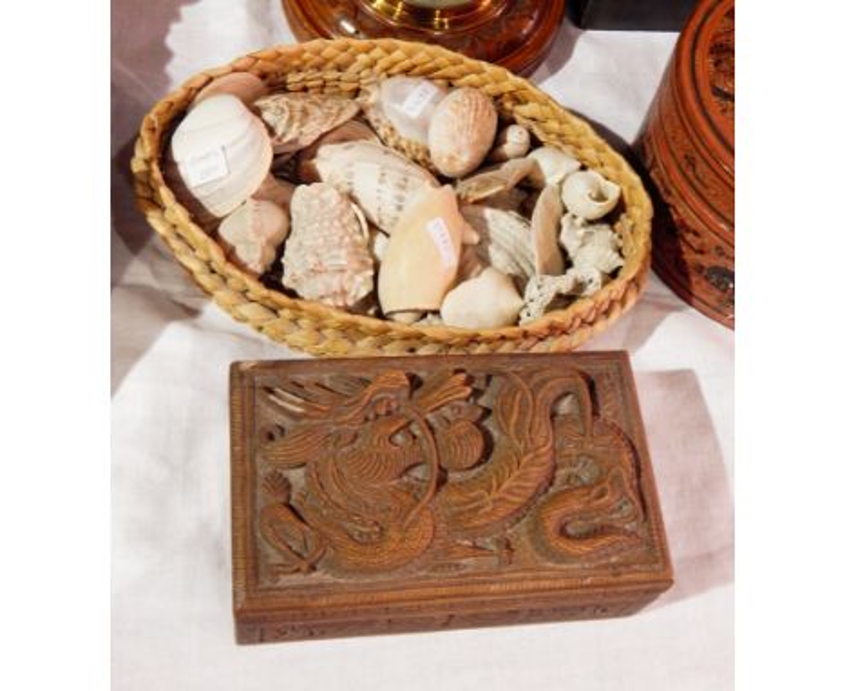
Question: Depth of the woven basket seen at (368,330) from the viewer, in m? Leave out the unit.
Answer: 0.671

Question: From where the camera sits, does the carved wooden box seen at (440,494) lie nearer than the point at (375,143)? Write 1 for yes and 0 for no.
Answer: 1

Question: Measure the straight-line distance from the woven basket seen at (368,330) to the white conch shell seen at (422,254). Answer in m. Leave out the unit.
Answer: 0.048

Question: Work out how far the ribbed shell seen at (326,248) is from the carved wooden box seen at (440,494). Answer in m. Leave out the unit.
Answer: 0.139

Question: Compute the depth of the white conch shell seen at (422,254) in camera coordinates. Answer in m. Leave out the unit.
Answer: 0.690

